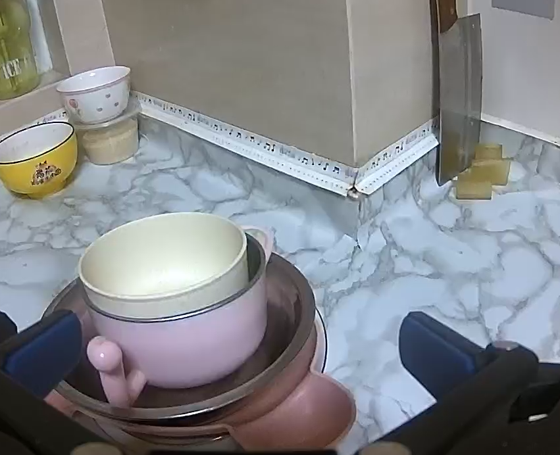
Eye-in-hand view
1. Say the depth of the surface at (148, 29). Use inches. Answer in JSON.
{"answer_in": 23.9}
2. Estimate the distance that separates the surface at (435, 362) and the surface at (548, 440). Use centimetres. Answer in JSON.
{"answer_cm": 5.9}
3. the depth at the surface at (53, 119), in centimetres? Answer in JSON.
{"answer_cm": 68.9}
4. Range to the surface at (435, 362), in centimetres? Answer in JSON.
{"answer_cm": 11.7}
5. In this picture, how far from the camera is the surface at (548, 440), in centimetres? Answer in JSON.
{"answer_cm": 5.7}
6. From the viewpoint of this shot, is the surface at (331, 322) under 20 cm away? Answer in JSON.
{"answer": false}
